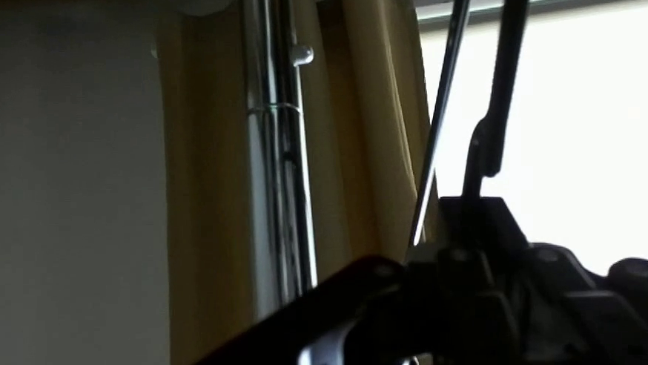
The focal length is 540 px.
Which of these is closer to the viewer: pixel (53, 60) or pixel (159, 245)? -> Pixel (159, 245), it seems.
camera distance: pixel (110, 214) less than pixel (182, 349)? Reply YES or NO. -> NO
What's the distance to pixel (50, 36) from the camera position, in m? -> The camera is 1.54 m from pixel (50, 36).
